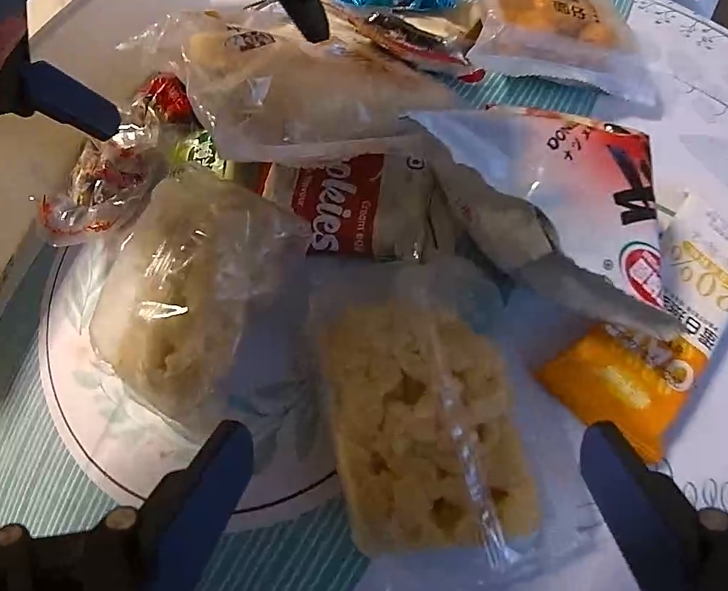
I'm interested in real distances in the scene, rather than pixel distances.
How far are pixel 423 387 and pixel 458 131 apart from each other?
73mm

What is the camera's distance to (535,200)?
10.8 cm

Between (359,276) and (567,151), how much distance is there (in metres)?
0.09

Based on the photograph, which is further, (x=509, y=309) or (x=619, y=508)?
(x=509, y=309)

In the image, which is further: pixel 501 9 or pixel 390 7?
pixel 390 7

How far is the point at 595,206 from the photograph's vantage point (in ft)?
0.35

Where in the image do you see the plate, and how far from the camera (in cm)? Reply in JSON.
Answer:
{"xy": [72, 383], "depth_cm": 17.3}

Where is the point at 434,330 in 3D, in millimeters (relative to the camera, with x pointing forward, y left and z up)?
(136, -22, -11)

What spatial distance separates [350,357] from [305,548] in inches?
2.79

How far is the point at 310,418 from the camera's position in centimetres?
15.6

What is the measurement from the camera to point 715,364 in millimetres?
144

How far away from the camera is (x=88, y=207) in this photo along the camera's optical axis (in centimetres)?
18.5

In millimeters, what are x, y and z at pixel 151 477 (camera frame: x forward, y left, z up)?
(153, 86, -71)

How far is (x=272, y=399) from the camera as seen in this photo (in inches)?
6.33

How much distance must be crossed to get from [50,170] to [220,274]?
0.544ft

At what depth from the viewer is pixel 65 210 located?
0.18 metres

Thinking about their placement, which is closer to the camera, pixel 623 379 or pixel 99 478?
pixel 623 379

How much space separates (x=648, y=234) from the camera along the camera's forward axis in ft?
0.35
